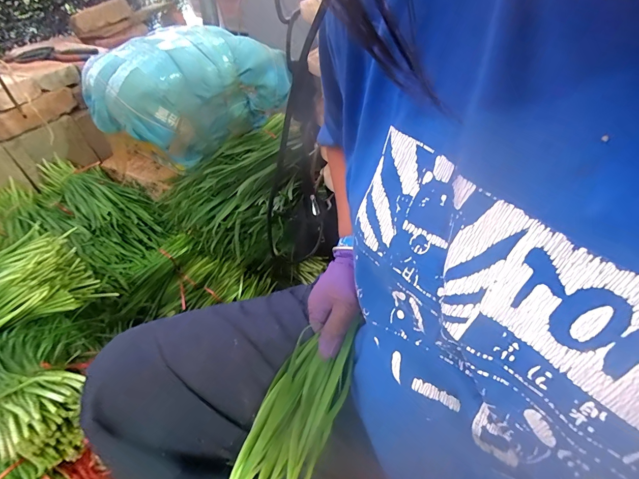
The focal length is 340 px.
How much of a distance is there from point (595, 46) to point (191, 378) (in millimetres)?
400

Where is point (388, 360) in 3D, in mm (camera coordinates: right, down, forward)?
(51, 90, 254)

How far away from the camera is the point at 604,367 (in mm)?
144

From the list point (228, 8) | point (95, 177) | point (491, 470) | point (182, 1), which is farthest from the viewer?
point (182, 1)

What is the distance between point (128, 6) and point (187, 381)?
1645 mm

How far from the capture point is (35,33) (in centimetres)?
122.6

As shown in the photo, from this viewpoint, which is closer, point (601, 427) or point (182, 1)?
point (601, 427)

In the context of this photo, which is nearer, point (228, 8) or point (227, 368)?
point (227, 368)

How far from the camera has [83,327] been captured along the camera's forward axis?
64.2cm

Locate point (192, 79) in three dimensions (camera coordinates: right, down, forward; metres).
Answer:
(-0.312, -0.393, 0.835)

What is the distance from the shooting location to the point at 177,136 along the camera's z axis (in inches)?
33.68

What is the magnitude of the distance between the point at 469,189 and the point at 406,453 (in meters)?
0.237

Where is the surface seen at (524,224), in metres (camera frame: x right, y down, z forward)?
(0.098, -0.007, 0.163)

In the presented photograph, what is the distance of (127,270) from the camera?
2.661 ft

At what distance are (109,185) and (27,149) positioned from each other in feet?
0.752

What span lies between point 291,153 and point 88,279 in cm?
53.9

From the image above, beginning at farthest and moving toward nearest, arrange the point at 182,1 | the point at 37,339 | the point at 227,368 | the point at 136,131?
the point at 182,1
the point at 136,131
the point at 37,339
the point at 227,368

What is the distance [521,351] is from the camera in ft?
0.559

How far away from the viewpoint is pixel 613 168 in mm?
138

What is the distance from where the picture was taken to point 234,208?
75.6cm

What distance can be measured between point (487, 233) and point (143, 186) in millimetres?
1040

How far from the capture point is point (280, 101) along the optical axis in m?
1.036
